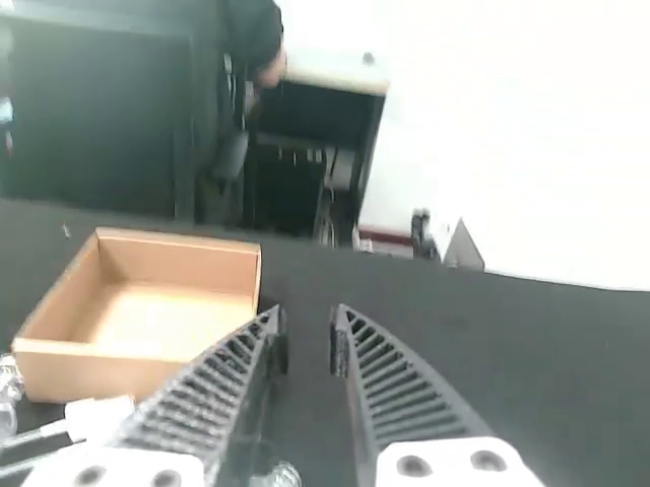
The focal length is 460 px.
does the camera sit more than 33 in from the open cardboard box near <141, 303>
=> no
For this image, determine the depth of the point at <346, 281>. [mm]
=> 482
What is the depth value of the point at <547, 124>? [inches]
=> 55.2
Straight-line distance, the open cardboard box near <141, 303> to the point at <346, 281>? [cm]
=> 20.1
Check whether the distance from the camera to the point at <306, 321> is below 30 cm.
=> no
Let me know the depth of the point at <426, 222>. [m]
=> 1.572
